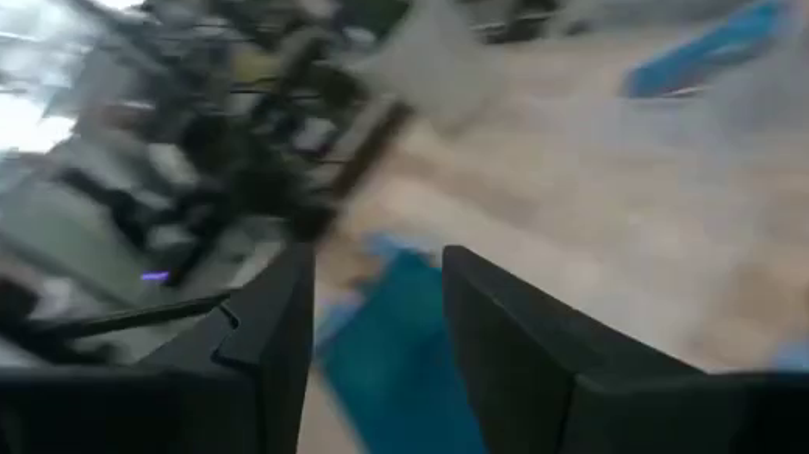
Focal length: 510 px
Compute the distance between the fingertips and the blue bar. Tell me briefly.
About 35.0 centimetres straight-line.

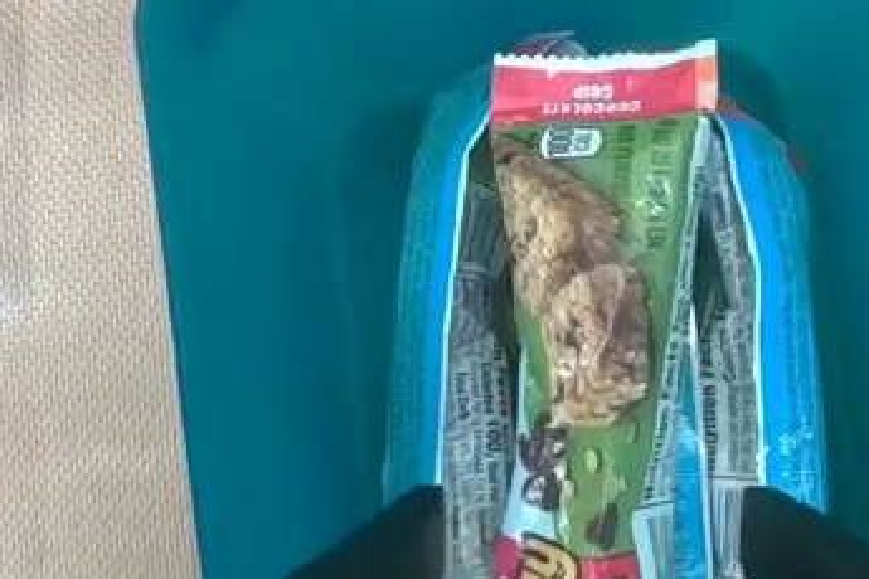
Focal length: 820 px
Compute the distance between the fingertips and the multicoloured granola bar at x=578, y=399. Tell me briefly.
About 4.2 centimetres straight-line.

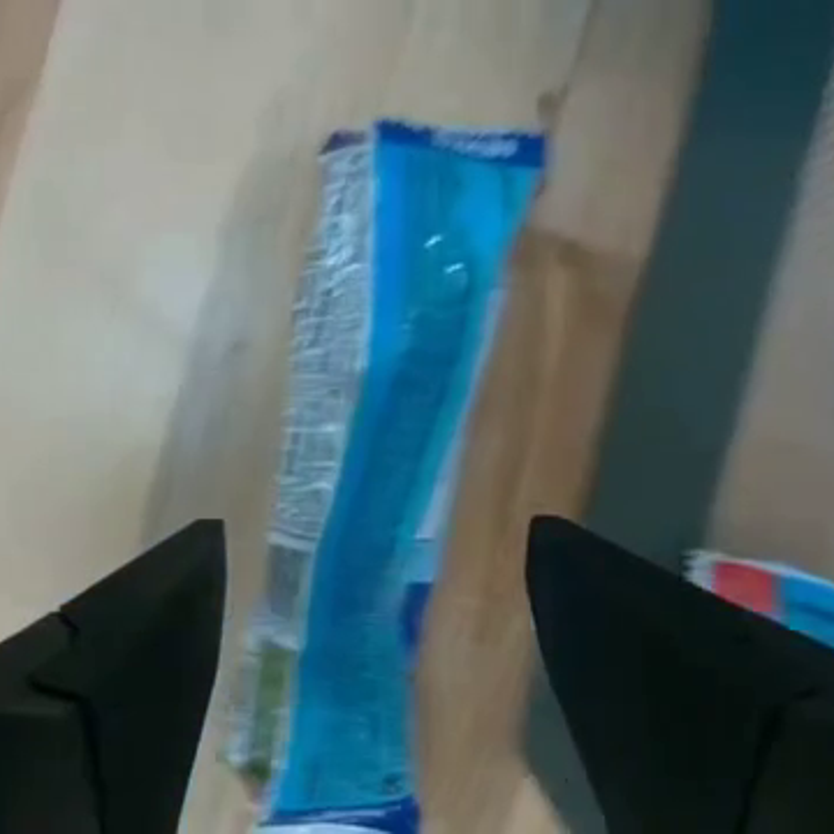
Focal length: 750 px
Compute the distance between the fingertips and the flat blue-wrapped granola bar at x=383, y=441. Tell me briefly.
About 2.2 centimetres straight-line.

